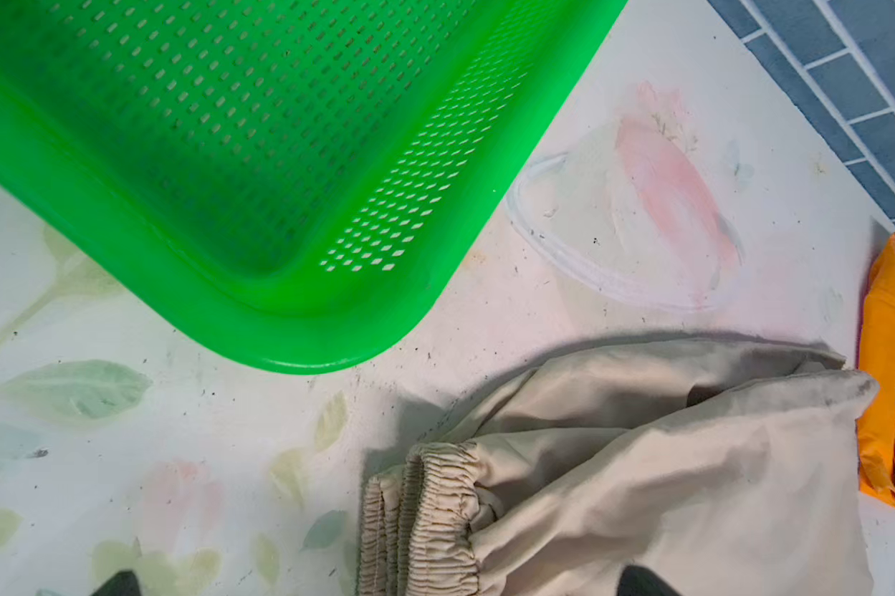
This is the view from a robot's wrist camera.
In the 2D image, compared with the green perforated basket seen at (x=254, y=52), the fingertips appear lower.
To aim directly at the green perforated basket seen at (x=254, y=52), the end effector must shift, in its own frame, up.
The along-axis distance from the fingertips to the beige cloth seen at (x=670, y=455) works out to 18.8 cm.
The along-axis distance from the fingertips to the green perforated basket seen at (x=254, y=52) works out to 22.9 cm.
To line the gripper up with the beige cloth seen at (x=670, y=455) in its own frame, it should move 20.2 cm to the right and 14.3 cm down.
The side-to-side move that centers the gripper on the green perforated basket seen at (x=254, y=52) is 6.3 cm to the left.
